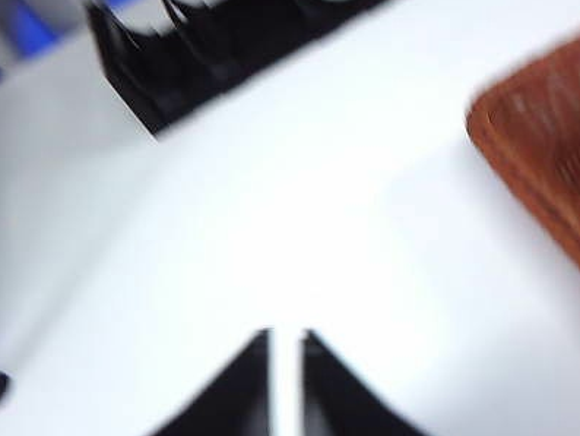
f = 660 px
- Distance of pixel <374, 250> from the lens?
(1) 16 centimeters (2) 26 centimeters (3) 43 centimeters
- (3)
- Is pixel <247, 76> in excess of 29 centimeters from the lens?
(1) Yes (2) No
- (1)
- Is the gap between the camera and pixel <497, 182> smaller than 27 centimeters?
(1) Yes (2) No
- (2)
- Measure the straight-line distance from pixel <47, 221> to pixel <66, 247>.
(1) 1 centimeter (2) 4 centimeters (3) 2 centimeters
- (2)
- What's the distance between pixel <247, 76> and pixel <374, 250>?
(1) 10 centimeters (2) 22 centimeters (3) 46 centimeters (4) 98 centimeters
- (2)
- nearer the camera? pixel <47, 221> or pixel <263, 287>
(1) pixel <263, 287> (2) pixel <47, 221>
- (1)
- distance pixel <497, 182> and pixel <133, 319>
(1) 40 centimeters (2) 27 centimeters (3) 18 centimeters
- (2)
